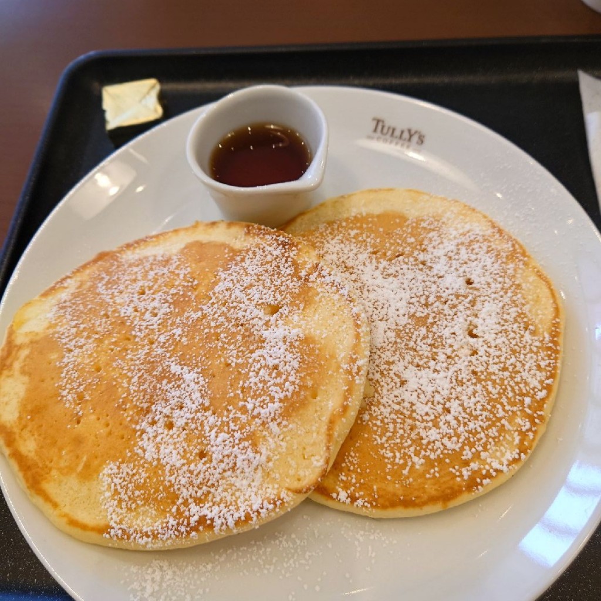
Find how much deeper the butter in foil wrapper seen at 131,108 is than the dark brown syrup seen at 259,155 in this image. [centimeters]
That's about 4.4 cm.
how far is it the butter in foil wrapper seen at 131,108 to the pancake seen at 436,350
[centimeters]
Estimated: 18.2 cm.
Quick one: depth of the pancake seen at 436,350, in centimeters?
It's 23.2 cm away.
Guess how far the surface at 484,343 is from the lens. [centimeters]
I'd estimate 23.3 cm.
Estimate depth: the surface at 521,385. [centimeters]
Looks like 22.7 cm.
